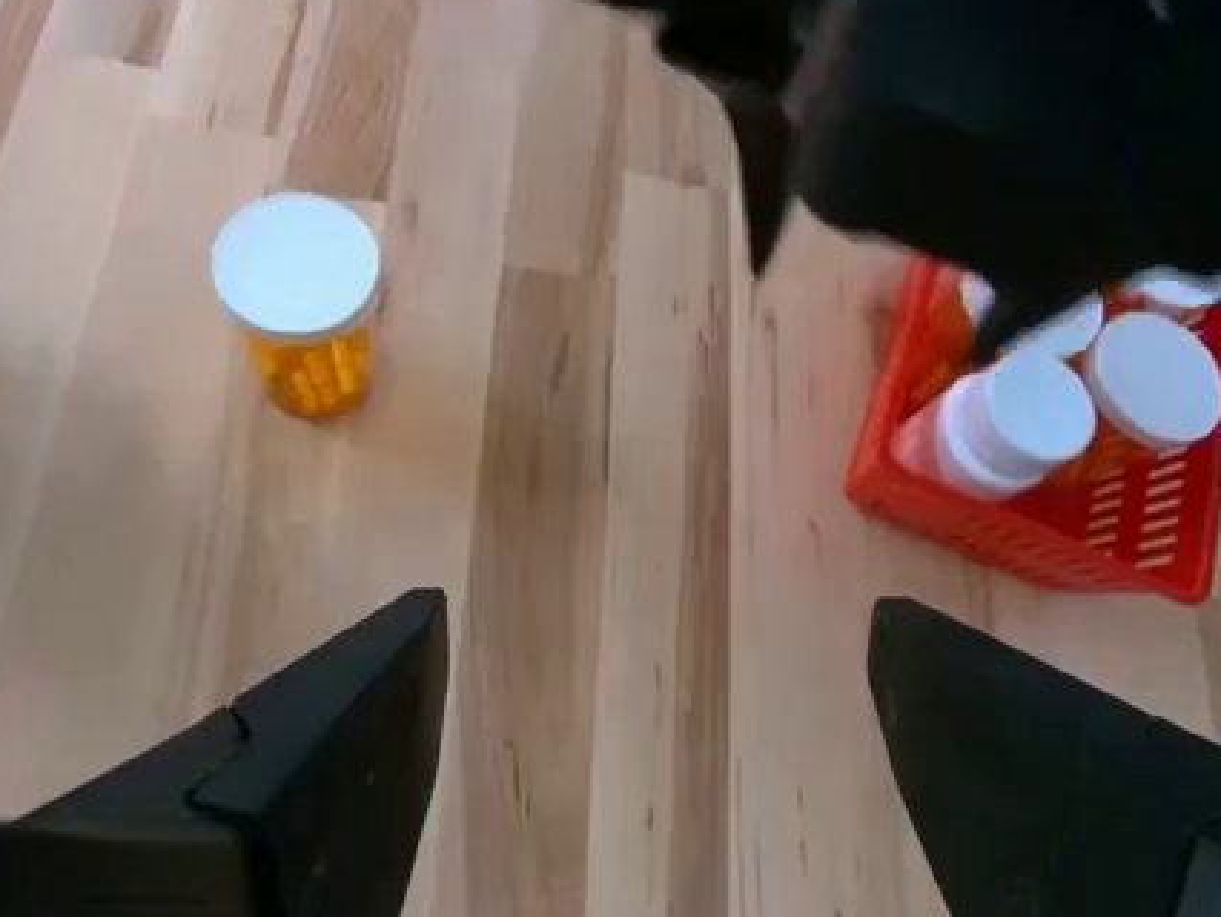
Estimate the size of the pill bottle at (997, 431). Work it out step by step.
Real size: about 5.2 cm
Opposite edges: (931, 478), (1077, 376)
Size in pixels = sqrt((1077 - 931)^2 + (478 - 376)^2) = 178 px
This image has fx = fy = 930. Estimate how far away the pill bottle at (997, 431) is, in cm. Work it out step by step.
Distance = focal length * real size / size in pixels = 930 * 5.2 / 178 = 27.2 cm
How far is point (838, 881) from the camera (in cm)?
28.8
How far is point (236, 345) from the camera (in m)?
0.31
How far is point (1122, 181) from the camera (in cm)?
10.8
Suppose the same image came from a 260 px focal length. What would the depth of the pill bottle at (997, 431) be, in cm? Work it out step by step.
Distance = focal length * real size / size in pixels = 260 * 5.2 / 178 = 7.6 cm
